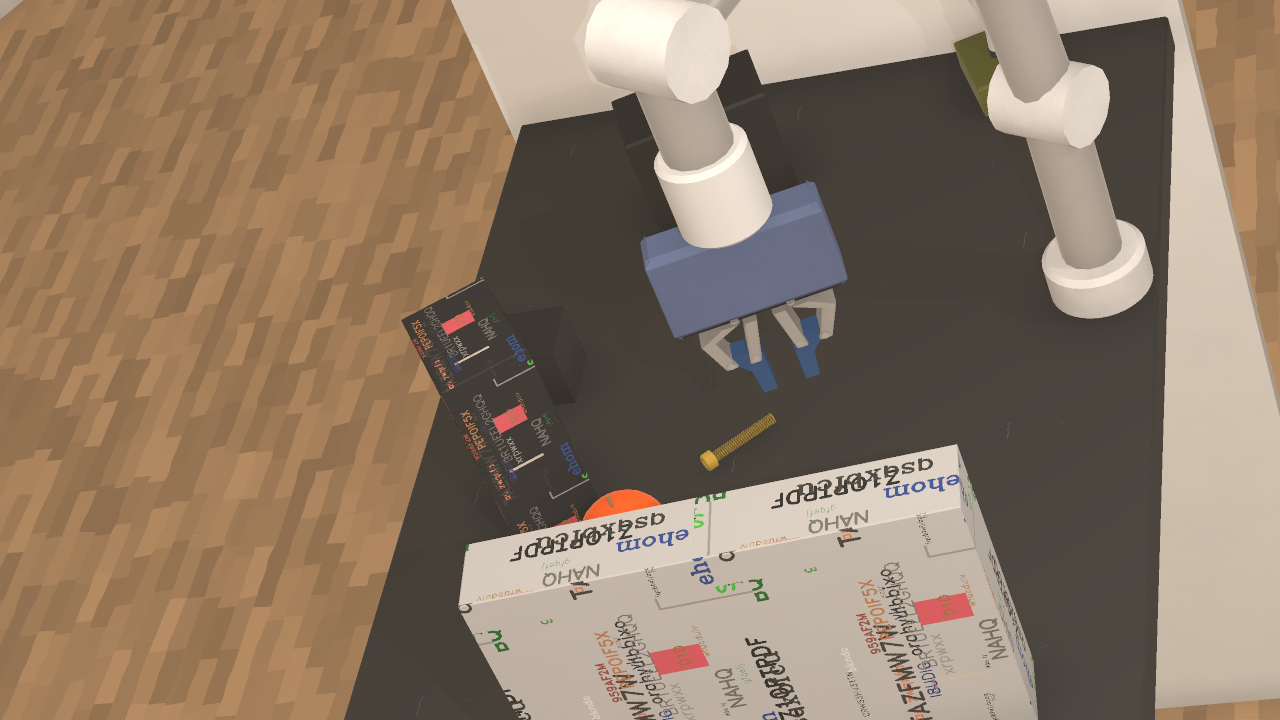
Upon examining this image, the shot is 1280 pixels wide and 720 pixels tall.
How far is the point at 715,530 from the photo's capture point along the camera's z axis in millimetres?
1520

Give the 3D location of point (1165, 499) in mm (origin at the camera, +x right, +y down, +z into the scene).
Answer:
(461, 122, 2395)

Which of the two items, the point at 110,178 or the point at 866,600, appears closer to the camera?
the point at 866,600

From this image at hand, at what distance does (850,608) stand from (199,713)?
5.350 ft

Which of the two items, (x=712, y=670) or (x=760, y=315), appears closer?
(x=712, y=670)

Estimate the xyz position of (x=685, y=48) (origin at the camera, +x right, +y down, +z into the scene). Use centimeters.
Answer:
(2.4, -16.4, 143.4)

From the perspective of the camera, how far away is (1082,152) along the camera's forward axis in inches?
68.89

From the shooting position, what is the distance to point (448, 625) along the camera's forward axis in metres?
1.811

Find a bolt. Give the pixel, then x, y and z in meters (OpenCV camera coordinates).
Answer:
[735,442], at (0.064, 0.056, 1.837)

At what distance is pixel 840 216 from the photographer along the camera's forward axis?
199.3 centimetres

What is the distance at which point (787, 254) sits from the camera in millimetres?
1534

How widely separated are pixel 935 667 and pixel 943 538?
10.5 centimetres

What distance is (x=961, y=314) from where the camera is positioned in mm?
1871

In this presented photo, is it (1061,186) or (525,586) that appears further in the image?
(1061,186)

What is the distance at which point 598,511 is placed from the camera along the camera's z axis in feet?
5.779

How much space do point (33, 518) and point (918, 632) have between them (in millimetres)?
2052

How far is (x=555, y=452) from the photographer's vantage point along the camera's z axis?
5.856ft

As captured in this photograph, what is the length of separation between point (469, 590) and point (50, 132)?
266.5 centimetres
